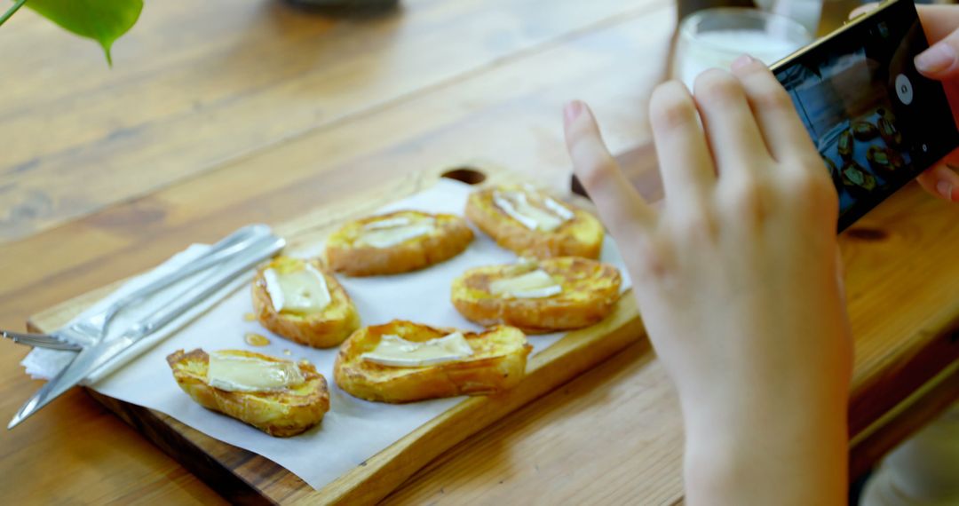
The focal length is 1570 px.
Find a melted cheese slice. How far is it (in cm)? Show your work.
Position in the image: (419, 351)
Endpoints: (360, 356), (471, 348)
Span in the image = √((471 - 360)² + (356 - 348)²) = 111 px
True span ≈ 5.8 cm
Depth = focal length × true span / span in the image = 1570 × 5.8 / 111 = 82.0 cm
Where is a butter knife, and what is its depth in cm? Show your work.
Position in the image: (145, 328)
Endpoints: (7, 425), (279, 238)
Span in the image = √((279 - 7)² + (425 - 238)²) = 330 px
True span ≈ 17.5 cm
Depth = focal length × true span / span in the image = 1570 × 17.5 / 330 = 83.3 cm
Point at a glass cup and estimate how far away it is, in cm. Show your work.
Position in the image: (733, 39)
Endpoints: (676, 49), (807, 30)
Span in the image = √((807 - 676)² + (49 - 30)²) = 132 px
True span ≈ 9.3 cm
Depth = focal length × true span / span in the image = 1570 × 9.3 / 132 = 110.6 cm
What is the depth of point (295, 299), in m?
0.855
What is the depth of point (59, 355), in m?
0.821
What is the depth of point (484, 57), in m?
1.233
